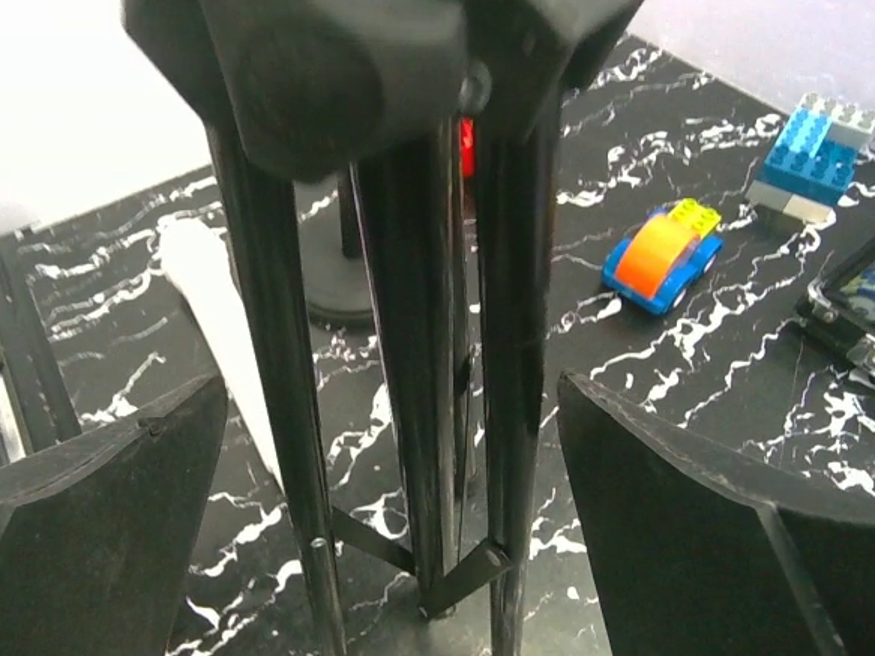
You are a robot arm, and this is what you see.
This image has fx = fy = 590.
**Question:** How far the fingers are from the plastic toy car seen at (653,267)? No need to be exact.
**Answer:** Distance is 0.32 m.

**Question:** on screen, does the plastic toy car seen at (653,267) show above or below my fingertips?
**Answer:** In the photo, the plastic toy car seen at (653,267) is above the fingertips.

